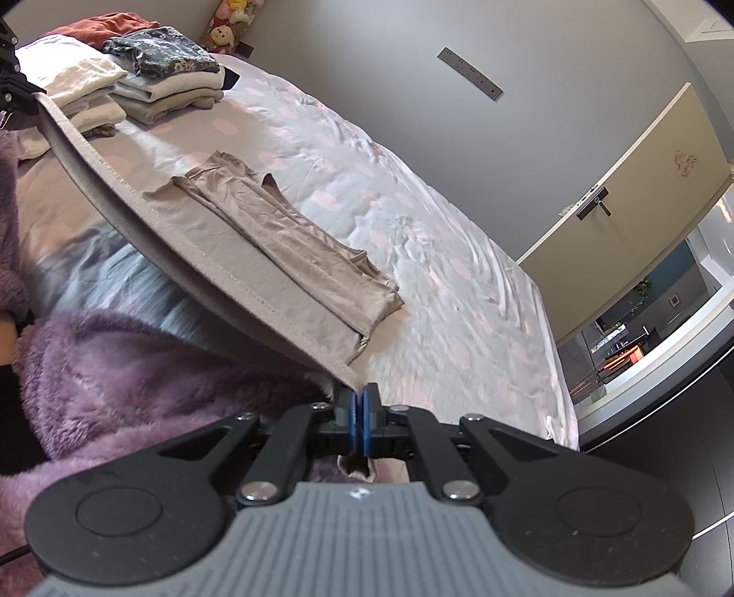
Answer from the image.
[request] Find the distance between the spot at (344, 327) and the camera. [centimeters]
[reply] Approx. 50.7 centimeters.
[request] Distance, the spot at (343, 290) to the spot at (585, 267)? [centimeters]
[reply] Approx. 198.3 centimeters.
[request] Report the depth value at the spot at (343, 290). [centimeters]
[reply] Approx. 56.1 centimeters.
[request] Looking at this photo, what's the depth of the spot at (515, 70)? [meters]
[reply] Approx. 1.499 meters.
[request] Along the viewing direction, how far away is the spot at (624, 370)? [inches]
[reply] Approx. 105.3 inches.
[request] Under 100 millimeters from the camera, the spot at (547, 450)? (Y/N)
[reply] Y.
